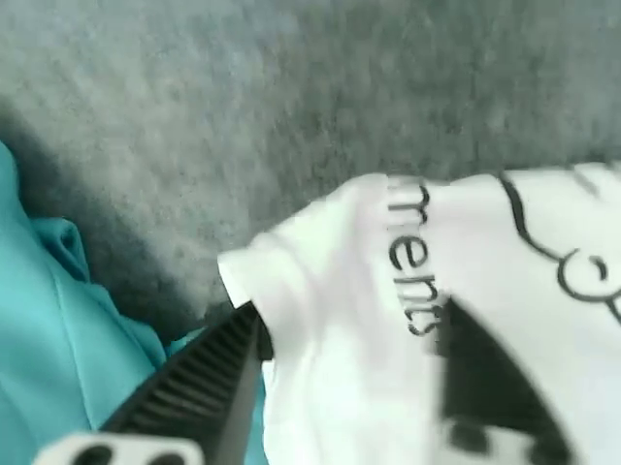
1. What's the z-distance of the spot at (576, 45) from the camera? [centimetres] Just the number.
13.9
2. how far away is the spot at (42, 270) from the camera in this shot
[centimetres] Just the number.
13.0
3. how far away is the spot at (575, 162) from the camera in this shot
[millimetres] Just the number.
149
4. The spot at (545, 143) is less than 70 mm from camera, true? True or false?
False.
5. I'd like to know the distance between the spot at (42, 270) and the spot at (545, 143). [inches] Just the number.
6.5
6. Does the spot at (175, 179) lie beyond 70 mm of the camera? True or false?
True.
